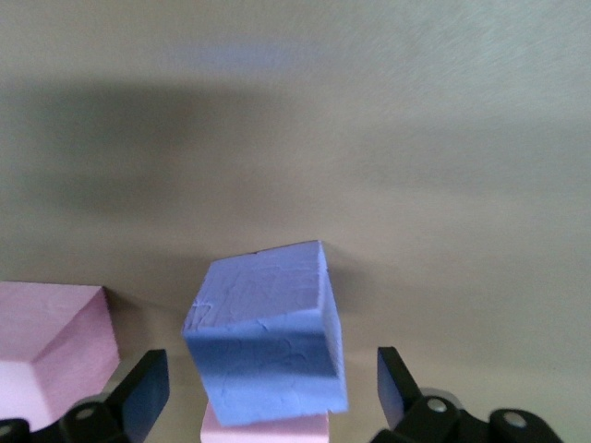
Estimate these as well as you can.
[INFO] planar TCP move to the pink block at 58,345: 0.102 meters left; 0.002 meters up.
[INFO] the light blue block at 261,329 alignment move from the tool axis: 0.003 meters left; 0.022 meters up.
